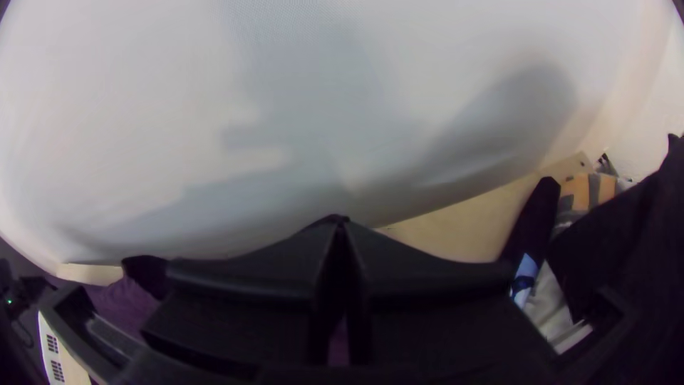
Could you estimate how far point <325, 139> is from the camera in mm? Digits only.
=> 202
Is point <209, 48> more in the foreground than point <501, 31>?
=> Yes
Between point <365, 203> and point <455, 123>, which is nearer the lens?
=> point <455, 123>
How much distance separates the camera from point <172, 101> in mm? Digits only.
=> 139
what depth is point <231, 120> at
Answer in mm. Digits only.
=> 167
